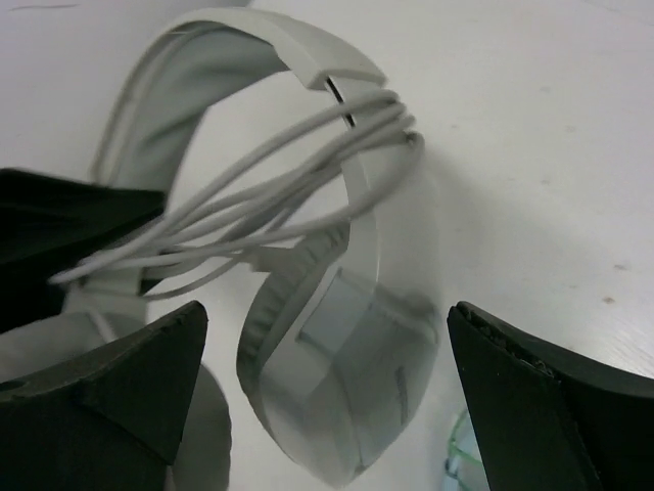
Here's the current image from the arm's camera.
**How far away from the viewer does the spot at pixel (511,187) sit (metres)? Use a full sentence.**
The camera sees the spot at pixel (511,187) at a depth of 0.349 m.

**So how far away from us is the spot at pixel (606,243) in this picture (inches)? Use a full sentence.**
The spot at pixel (606,243) appears at a camera distance of 12.2 in.

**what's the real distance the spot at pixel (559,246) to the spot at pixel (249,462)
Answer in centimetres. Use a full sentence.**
The 3D distance between the spot at pixel (559,246) and the spot at pixel (249,462) comes to 38.3 cm.

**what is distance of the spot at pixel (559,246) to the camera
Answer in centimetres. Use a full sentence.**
The spot at pixel (559,246) has a depth from the camera of 32.5 cm.

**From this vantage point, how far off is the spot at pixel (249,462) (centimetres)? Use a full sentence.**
The spot at pixel (249,462) has a depth from the camera of 44.0 cm.

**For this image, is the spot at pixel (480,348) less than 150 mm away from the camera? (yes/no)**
yes

